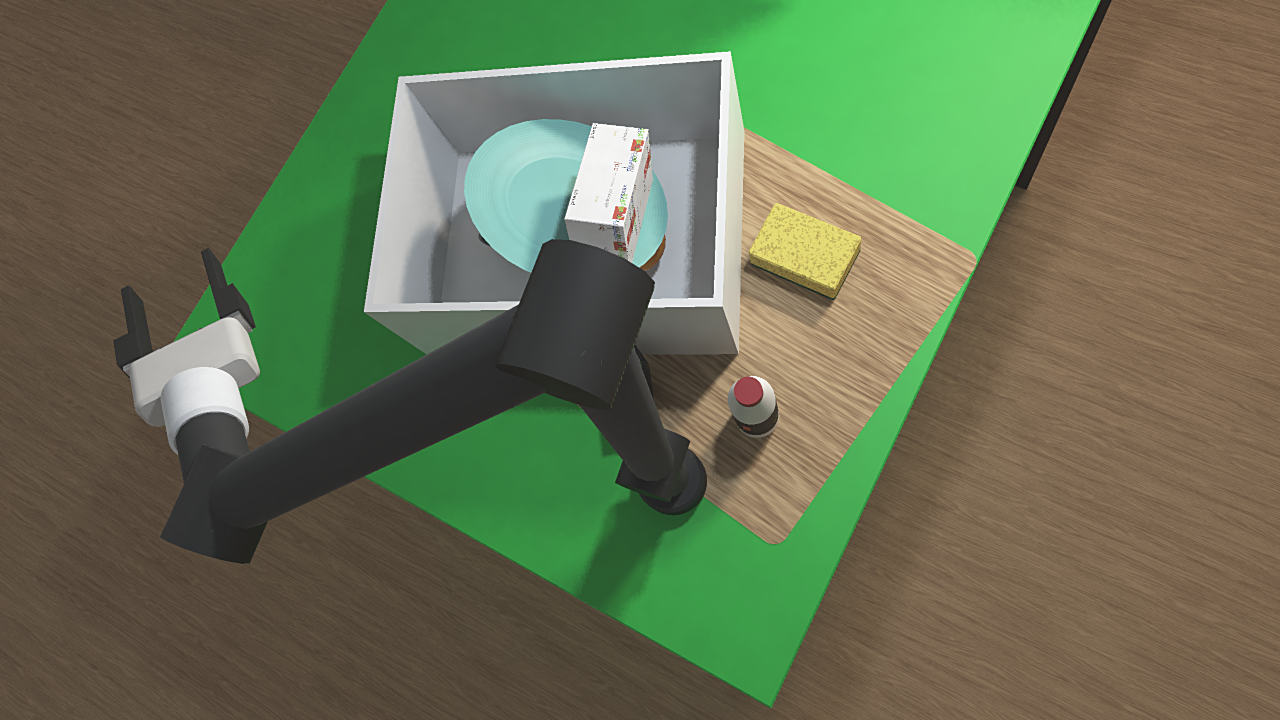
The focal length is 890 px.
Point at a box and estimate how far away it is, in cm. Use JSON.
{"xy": [611, 190], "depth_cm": 92.6}
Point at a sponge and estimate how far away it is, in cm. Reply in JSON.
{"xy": [805, 251], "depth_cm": 104.6}
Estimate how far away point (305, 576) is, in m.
2.084
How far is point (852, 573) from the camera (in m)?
1.842
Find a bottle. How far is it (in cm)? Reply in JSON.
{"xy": [753, 406], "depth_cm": 93.3}
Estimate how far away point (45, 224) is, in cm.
254.9
